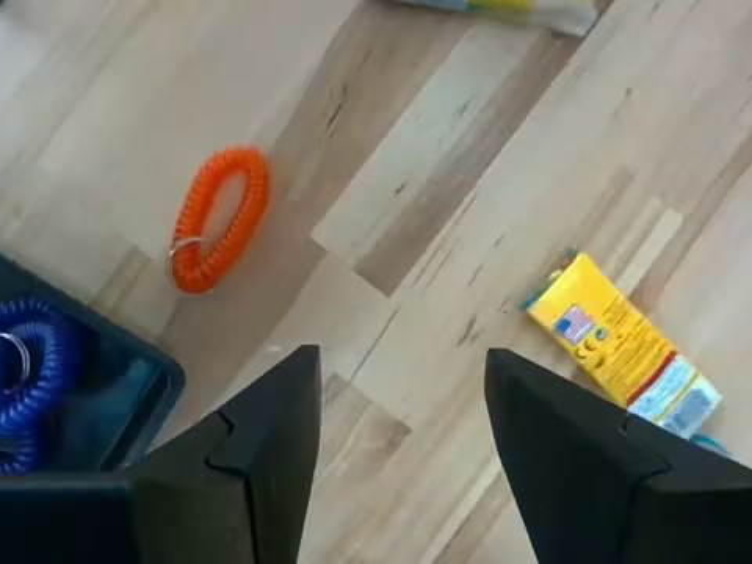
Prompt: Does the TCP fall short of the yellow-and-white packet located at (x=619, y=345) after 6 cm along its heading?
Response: Yes

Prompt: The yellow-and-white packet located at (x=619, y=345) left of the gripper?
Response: No

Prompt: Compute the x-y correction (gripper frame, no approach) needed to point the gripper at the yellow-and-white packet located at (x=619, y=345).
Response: Right: 10.4 cm; down: 4.3 cm

